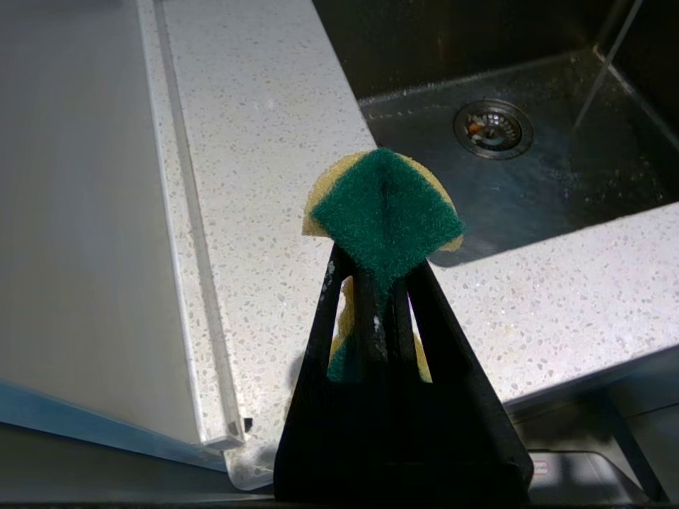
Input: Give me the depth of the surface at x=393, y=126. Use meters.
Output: Approx. 0.703 meters.
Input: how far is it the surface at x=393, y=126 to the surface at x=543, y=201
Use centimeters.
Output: Approx. 24.4 centimeters.
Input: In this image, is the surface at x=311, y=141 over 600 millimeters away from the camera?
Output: No.
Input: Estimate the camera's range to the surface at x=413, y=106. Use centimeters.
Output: Approx. 72.1 centimeters.
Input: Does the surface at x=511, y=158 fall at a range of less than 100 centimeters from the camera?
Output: Yes.
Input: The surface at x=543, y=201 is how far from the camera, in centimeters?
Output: Approx. 63.9 centimeters.
